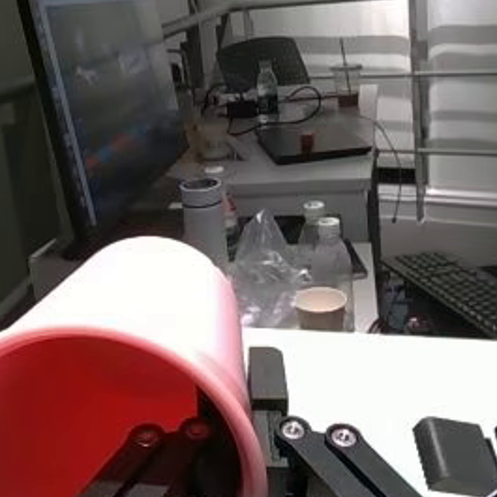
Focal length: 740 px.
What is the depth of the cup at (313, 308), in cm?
93.6
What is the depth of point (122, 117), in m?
1.164
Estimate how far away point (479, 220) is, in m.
3.035
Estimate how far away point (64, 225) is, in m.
1.328
